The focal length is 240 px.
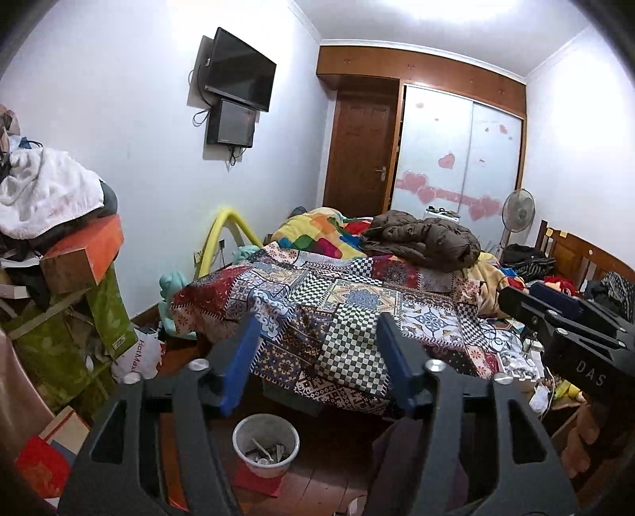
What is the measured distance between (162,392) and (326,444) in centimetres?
89.2

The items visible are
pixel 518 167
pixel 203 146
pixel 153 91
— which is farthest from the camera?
pixel 518 167

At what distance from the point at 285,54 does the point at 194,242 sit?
1842 mm

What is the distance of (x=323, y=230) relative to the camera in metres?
1.248

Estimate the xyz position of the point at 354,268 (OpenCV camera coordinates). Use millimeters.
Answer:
(158, 55, 1054)

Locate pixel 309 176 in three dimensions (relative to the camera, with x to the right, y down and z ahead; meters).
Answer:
(-0.104, -1.010, 2.992)

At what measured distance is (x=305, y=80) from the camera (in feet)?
7.097

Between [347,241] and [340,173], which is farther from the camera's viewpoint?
[340,173]

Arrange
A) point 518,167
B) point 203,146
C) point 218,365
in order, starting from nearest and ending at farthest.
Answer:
1. point 218,365
2. point 203,146
3. point 518,167

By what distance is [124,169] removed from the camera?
0.802 metres

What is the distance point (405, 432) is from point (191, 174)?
4.915ft

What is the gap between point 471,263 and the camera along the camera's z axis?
98.3cm

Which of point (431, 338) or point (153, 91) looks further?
point (153, 91)

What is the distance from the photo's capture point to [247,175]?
5.766 ft

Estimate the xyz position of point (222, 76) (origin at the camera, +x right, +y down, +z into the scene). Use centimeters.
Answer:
(-55.6, -104.5, 105.4)

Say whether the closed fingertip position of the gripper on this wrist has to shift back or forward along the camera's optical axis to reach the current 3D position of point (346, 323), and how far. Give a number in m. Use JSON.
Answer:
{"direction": "forward", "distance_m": 0.520}

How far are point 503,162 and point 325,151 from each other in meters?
2.349

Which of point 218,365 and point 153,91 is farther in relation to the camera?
point 153,91

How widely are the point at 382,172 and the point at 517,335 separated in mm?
2732

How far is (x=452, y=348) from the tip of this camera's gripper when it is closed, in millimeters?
611

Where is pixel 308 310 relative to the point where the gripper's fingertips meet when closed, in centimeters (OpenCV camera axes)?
(-2.8, 12.3, 56.7)

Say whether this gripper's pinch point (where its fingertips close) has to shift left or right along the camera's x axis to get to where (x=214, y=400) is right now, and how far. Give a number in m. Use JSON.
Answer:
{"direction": "left", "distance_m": 0.032}

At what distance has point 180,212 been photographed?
4.028 feet

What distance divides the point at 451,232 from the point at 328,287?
56.5cm

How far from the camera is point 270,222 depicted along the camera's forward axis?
2317 mm

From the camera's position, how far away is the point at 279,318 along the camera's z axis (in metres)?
0.641

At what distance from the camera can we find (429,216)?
214.1 cm
